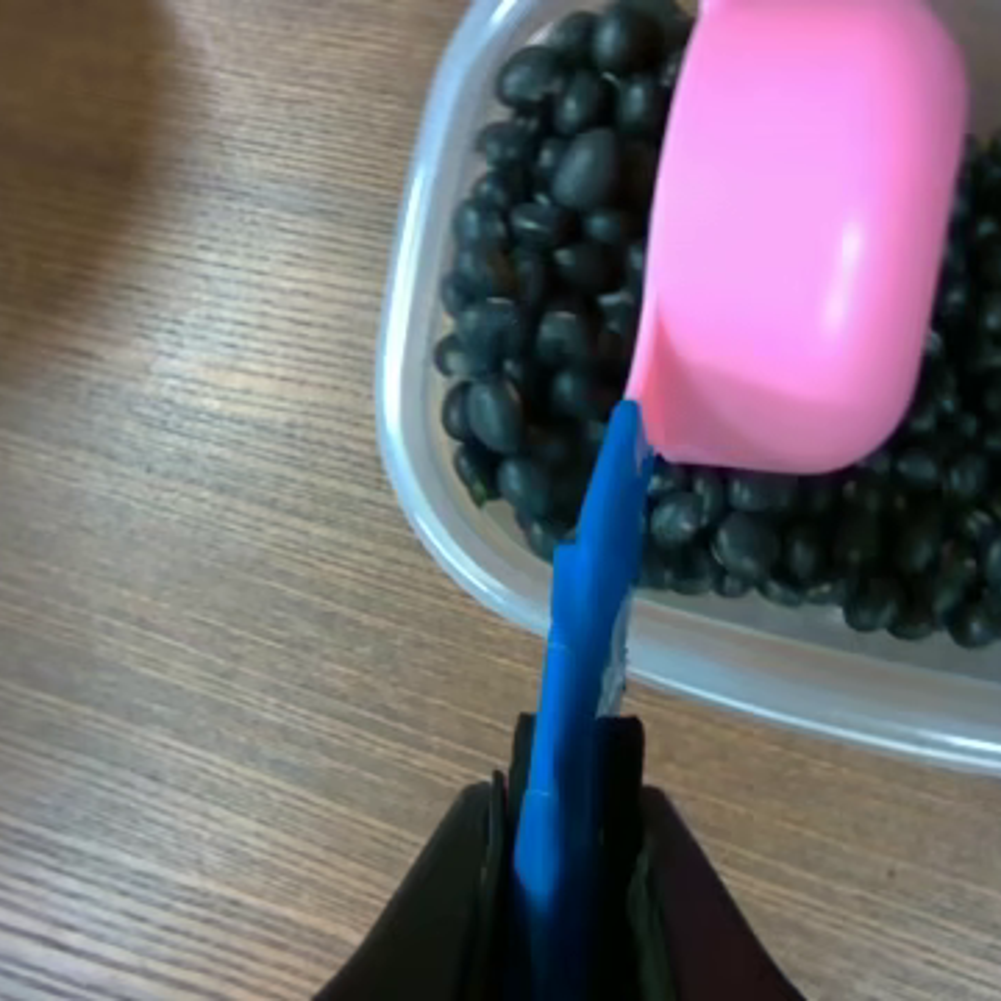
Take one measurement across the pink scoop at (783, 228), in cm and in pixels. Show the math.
Actual size ≈ 3.9 cm
Opposite edges: (656, 209), (941, 253)
Apparent size = √((941 − 656)² + (253 − 209)²) = 288 px
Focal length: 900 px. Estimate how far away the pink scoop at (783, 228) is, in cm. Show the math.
Distance from the camera = focal length × actual size ÷ apparent size = 900 × 3.9 ÷ 288 = 12.2 cm
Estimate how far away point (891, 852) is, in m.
0.199
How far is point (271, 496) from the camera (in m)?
0.222
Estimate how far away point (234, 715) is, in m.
0.226
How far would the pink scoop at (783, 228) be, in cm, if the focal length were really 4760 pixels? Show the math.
Distance from the camera = focal length × actual size ÷ apparent size = 4760 × 3.9 ÷ 288 = 64.5 cm
